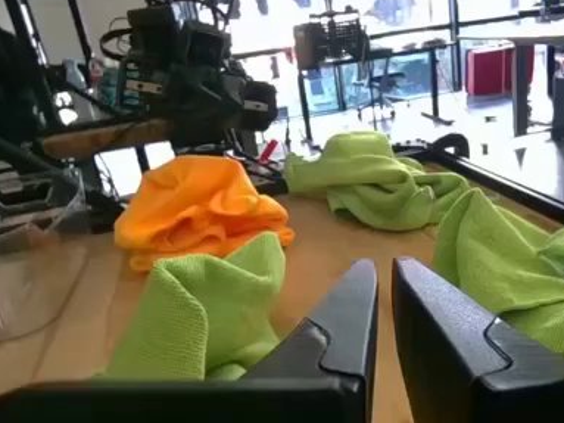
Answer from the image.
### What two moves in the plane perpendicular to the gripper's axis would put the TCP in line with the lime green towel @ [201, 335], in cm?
9 centimeters left, 9 centimeters down

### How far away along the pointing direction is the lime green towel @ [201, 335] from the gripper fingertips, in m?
0.11 meters

